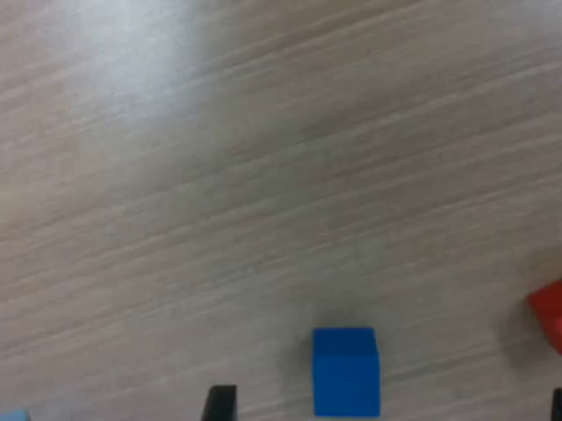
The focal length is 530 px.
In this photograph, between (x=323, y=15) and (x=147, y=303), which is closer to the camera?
(x=323, y=15)

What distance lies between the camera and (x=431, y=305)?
0.730 feet

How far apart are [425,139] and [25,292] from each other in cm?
17.9

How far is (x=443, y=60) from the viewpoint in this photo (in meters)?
0.205

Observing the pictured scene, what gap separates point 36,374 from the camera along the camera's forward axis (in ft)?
0.786

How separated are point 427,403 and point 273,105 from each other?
14.1 centimetres

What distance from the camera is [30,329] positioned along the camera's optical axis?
0.236 metres

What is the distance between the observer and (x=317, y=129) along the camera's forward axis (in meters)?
0.213

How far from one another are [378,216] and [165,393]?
12.1 cm

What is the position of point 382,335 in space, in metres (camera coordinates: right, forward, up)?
(0.043, 0.226, -0.052)

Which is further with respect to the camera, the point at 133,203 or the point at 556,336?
the point at 133,203

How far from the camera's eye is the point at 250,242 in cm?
22.3

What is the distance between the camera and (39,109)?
21.8 centimetres

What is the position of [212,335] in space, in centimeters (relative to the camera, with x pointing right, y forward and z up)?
(-2.9, 23.1, -5.3)

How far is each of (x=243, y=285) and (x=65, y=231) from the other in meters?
0.078

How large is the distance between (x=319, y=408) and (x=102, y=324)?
10.0 centimetres

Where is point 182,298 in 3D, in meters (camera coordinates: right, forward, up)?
(-0.042, 0.229, -0.037)

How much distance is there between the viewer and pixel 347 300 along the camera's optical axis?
224mm

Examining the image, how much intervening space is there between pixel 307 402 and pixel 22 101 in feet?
0.566

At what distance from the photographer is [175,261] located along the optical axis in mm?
226

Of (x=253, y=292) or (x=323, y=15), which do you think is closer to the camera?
(x=323, y=15)
